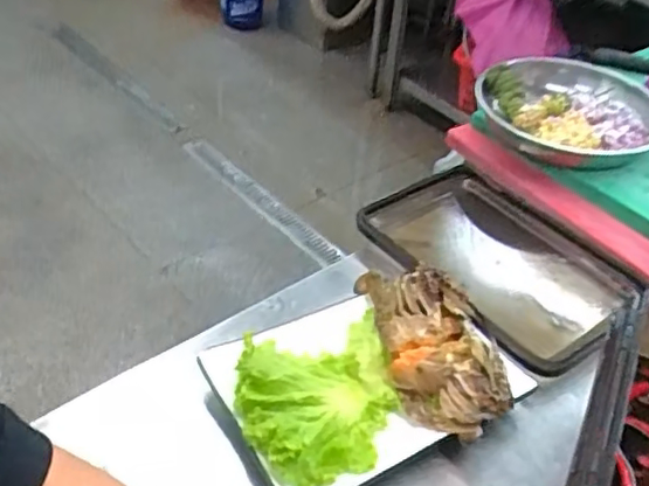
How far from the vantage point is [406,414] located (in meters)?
0.593

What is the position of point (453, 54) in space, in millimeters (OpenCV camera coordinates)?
(420, -615, 2280)

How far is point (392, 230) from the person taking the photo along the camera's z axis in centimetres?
81.8

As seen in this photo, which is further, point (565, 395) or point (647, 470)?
point (565, 395)

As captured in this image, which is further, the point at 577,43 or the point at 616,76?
the point at 577,43

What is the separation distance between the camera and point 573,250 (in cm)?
80.1

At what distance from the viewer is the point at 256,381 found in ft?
1.916

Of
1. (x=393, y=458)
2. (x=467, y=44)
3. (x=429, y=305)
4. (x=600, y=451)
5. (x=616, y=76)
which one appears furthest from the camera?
(x=467, y=44)

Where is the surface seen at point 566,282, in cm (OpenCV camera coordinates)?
(26.9, 4.4, 77.5)

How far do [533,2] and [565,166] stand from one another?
1.399 metres

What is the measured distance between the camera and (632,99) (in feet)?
3.032

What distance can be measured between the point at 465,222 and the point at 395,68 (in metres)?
1.784

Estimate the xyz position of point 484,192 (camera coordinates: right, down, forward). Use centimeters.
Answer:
(19.9, -6.3, 86.7)

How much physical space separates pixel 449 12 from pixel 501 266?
1.993 m

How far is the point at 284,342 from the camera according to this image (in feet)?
2.093

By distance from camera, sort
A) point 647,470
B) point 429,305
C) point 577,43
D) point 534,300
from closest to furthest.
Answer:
point 647,470 < point 429,305 < point 534,300 < point 577,43

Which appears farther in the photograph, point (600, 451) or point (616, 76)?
point (616, 76)

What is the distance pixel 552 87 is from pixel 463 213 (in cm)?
24.8

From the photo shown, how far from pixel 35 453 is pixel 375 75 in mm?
2457

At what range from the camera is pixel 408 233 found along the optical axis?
82.0cm

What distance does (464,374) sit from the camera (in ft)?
1.980

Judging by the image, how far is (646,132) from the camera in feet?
2.907

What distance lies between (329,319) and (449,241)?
0.730 feet
